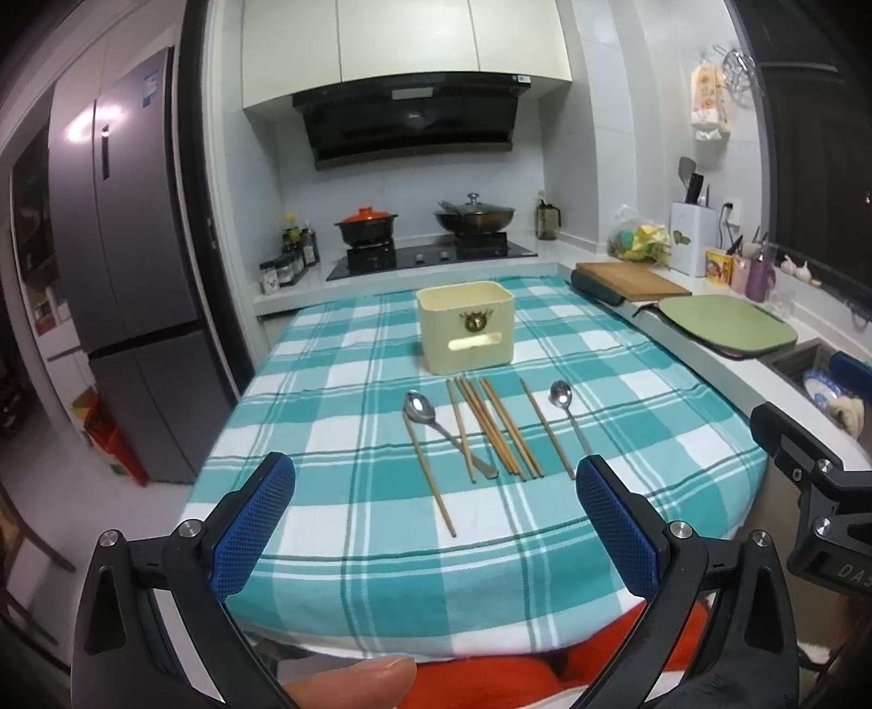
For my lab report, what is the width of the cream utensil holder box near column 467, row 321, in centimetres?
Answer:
approx. 16.3 cm
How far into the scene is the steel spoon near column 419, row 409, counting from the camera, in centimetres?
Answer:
approx. 49.0 cm
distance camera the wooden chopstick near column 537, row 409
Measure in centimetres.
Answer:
approx. 48.4 cm
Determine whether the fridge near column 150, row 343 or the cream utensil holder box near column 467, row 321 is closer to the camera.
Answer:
the cream utensil holder box
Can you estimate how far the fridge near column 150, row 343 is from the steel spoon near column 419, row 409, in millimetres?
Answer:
approx. 1151 mm
